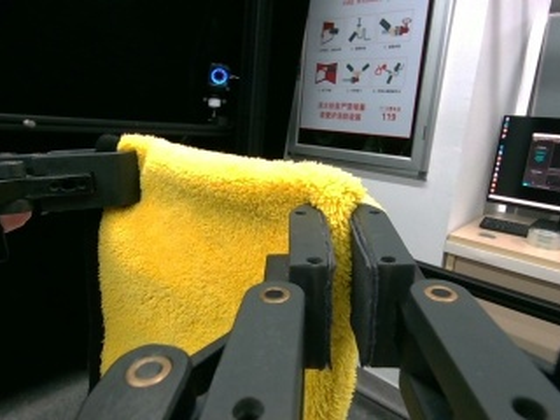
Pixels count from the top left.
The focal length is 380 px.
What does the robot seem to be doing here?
Two grippers seem to be holding up a cloth by its top corners, perhaps to fold or spread it.
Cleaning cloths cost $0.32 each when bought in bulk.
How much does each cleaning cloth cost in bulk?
$0.32
Point 469,44 and point 228,133: which of them is farther from the lens?
point 228,133
Point 153,198 is how far from the camera? Measure in metres.
0.18
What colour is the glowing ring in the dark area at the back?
The glowing ring is blue.
Would you say point 405,326 sits under 0.03 m away from the camera?
No
Given the wall poster at 363,67 and the towel at 209,254, return the one farther from the camera.
wall poster
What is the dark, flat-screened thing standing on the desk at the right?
A computer monitor.
